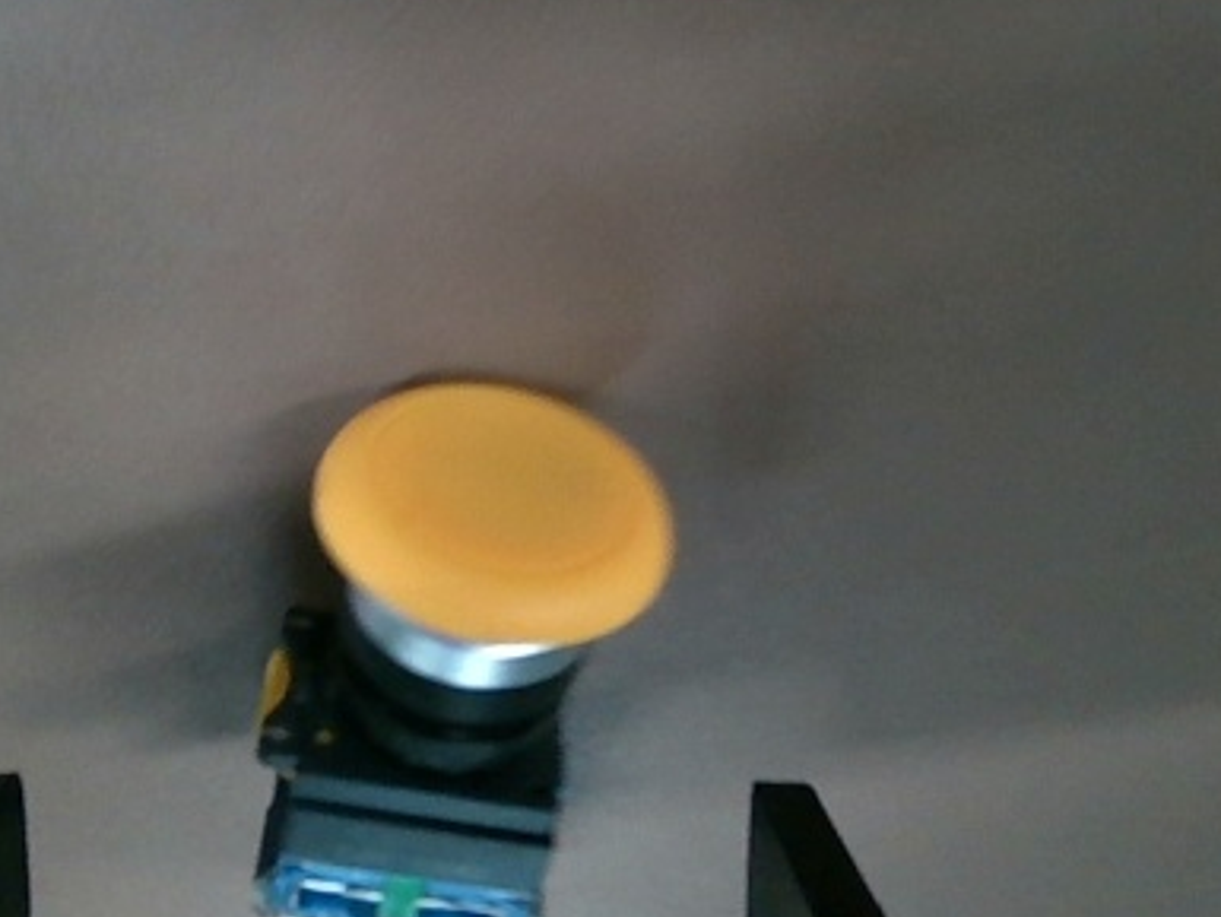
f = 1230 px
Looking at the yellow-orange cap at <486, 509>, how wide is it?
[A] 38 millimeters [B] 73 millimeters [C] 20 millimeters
[A]

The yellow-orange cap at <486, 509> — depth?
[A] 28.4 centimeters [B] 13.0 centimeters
[B]

